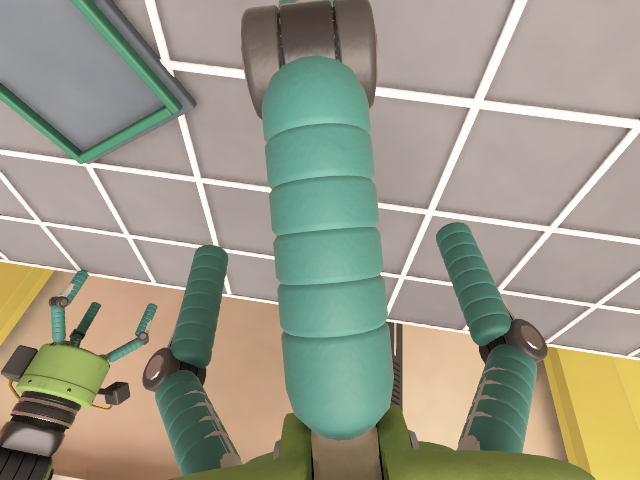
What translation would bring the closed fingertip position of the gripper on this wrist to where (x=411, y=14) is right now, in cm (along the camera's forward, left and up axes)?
(6.6, -4.8, 10.4)

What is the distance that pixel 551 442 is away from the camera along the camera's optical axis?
3.672 ft

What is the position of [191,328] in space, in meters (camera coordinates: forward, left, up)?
(0.124, 0.044, -0.030)

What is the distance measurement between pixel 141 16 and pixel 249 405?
1129mm

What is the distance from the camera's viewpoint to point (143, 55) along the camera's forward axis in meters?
0.23

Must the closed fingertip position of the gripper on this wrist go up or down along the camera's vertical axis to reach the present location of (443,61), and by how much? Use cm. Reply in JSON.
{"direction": "up", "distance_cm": 8.6}

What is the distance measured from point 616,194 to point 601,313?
0.18m

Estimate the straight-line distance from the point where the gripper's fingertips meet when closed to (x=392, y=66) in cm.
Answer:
13.1

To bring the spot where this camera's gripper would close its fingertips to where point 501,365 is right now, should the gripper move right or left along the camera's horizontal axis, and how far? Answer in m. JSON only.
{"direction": "right", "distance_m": 0.051}

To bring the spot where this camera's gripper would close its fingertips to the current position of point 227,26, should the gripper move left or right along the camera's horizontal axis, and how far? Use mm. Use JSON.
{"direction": "left", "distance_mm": 57}

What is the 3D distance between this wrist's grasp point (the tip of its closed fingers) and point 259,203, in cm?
20.9

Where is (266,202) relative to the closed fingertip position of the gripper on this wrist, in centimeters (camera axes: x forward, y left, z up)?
(19.8, 5.0, 1.5)

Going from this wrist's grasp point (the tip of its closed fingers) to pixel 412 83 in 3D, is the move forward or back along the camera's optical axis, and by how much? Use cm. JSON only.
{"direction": "forward", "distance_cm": 9.5}

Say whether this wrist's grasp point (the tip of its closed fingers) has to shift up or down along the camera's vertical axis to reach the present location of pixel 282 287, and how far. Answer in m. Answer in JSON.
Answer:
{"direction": "down", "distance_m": 0.024}

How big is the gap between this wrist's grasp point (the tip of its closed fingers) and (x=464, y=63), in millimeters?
144

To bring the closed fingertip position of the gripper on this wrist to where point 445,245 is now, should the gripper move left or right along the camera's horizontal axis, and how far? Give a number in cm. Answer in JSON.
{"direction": "right", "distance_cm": 4.7}

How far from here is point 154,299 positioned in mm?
1343

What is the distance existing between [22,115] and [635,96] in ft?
1.34

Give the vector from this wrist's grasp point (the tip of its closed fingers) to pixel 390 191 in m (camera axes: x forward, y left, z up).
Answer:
(0.167, -0.056, 0.021)

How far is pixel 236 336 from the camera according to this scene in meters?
1.27
